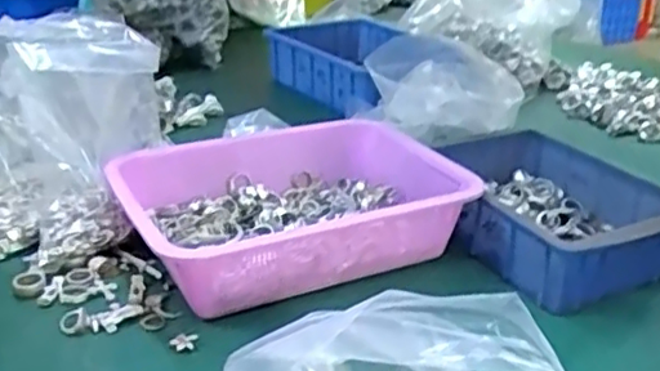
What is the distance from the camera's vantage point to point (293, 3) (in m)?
1.553

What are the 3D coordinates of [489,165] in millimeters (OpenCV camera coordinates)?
(175, -22, 793)

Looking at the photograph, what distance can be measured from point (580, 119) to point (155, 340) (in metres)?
0.739

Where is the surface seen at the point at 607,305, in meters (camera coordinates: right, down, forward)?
(0.239, 0.103, 0.614)

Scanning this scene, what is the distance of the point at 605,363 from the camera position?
1.769 feet

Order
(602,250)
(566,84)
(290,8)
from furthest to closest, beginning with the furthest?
(290,8)
(566,84)
(602,250)

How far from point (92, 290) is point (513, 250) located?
364 mm

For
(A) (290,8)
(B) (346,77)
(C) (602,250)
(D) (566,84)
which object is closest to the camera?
(C) (602,250)

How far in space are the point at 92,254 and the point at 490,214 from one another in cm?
35.7

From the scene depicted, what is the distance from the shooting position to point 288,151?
0.752 m

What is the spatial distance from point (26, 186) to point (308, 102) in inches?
19.85

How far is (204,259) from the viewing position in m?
0.528

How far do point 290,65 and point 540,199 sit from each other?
1.857 ft

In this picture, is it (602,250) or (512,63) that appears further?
(512,63)

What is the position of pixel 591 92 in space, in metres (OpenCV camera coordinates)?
(0.405, -0.145, 1.113)

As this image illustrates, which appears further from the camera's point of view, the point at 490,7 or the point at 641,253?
the point at 490,7

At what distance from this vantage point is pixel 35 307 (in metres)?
0.597

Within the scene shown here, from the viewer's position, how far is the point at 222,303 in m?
0.580

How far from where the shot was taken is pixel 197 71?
4.249 ft

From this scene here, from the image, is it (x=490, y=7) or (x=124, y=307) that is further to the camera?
(x=490, y=7)

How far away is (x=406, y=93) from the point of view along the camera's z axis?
2.680 feet

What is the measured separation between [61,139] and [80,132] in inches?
2.32

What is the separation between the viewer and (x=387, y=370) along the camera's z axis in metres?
0.493
